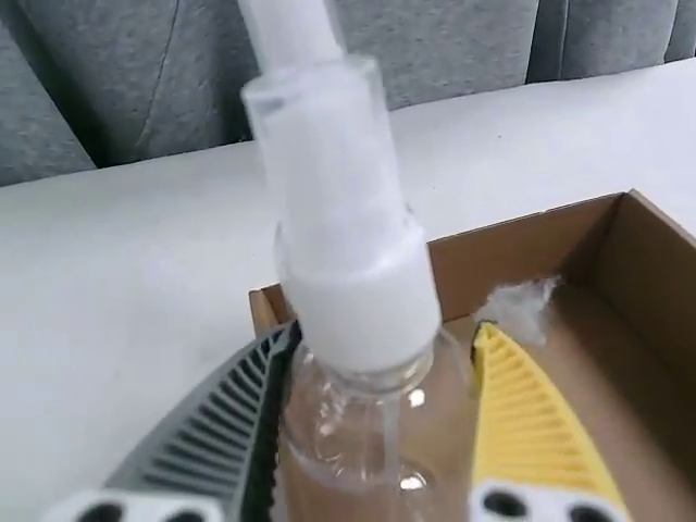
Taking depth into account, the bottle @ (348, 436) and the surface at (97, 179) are 10.9 inches apart.
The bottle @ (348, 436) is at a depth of 4.2 inches.
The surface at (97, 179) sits 12.4 inches from the camera.
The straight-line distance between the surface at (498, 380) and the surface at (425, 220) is 6.6 inches.
